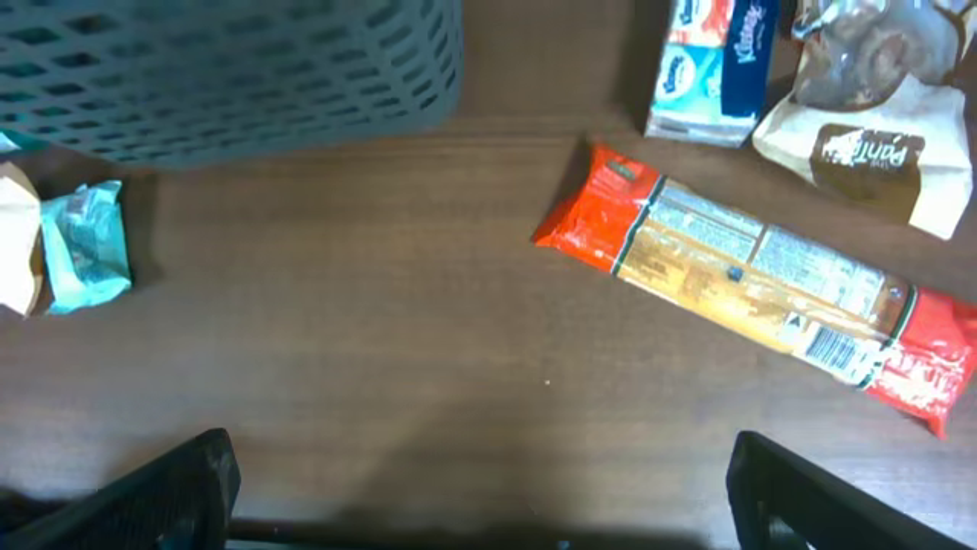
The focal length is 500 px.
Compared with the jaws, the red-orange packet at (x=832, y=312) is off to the right.
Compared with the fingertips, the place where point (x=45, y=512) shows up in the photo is lower.
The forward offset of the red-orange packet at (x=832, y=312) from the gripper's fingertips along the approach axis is 0.219 m.
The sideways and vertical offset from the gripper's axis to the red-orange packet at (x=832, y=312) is 0.233 m right and 0.090 m down.
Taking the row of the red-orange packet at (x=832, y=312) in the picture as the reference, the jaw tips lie below it.
